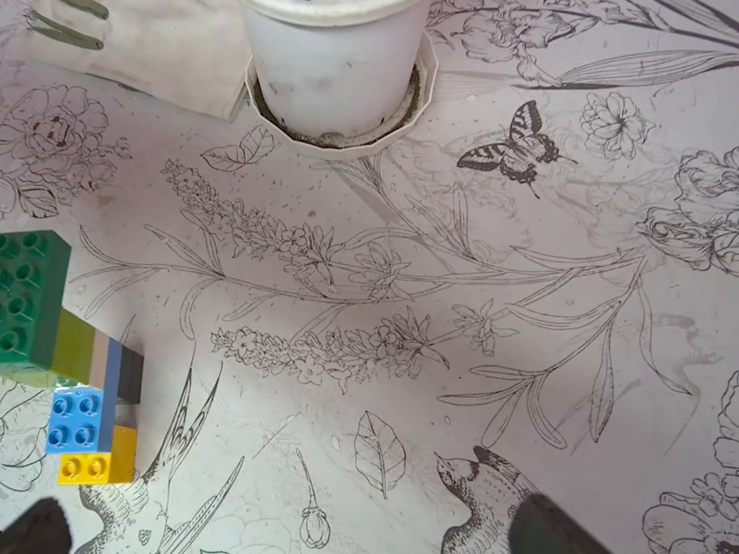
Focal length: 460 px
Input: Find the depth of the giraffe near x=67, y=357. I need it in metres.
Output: Estimated at 0.221m.
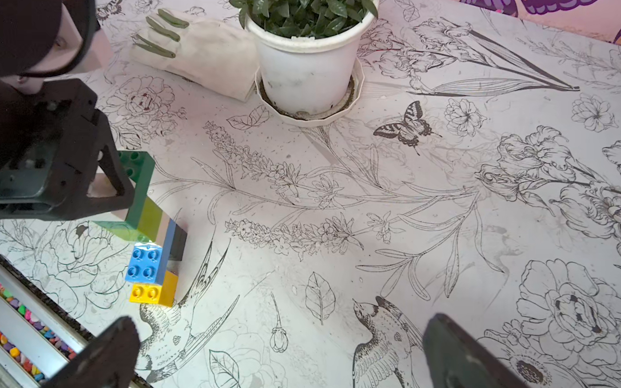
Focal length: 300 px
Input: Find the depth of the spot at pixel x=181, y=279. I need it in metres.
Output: Estimated at 0.349m.
